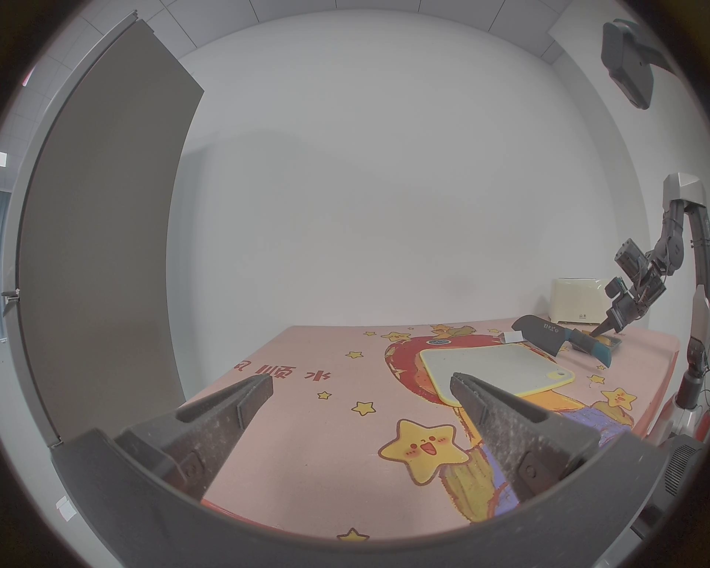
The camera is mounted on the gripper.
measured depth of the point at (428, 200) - 0.626 m
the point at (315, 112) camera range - 0.616 m
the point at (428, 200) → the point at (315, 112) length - 0.575 m
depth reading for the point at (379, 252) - 0.633 m
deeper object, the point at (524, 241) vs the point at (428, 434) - The point at (524, 241)
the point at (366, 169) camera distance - 0.624 m
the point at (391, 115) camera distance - 0.610 m
